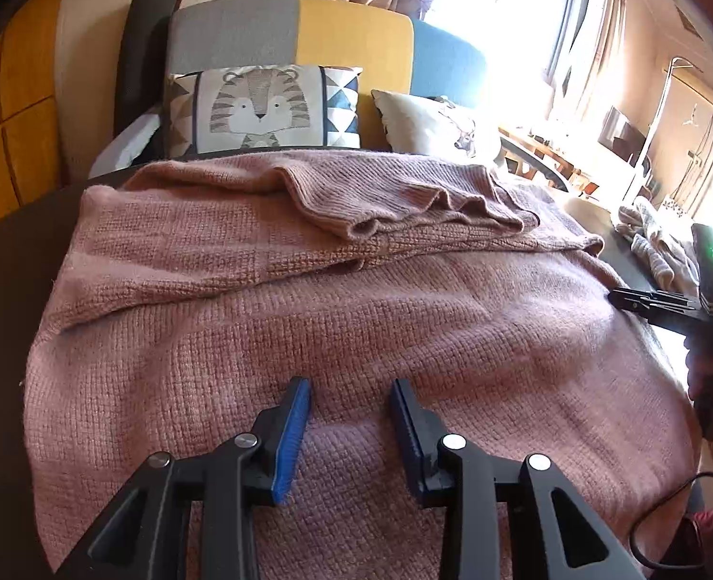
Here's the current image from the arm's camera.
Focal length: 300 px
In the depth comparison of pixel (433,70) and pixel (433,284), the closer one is pixel (433,284).
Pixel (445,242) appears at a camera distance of 180 millimeters.
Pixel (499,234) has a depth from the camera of 200 millimeters.
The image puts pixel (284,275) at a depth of 148 millimeters.
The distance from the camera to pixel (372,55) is 684 millimeters.
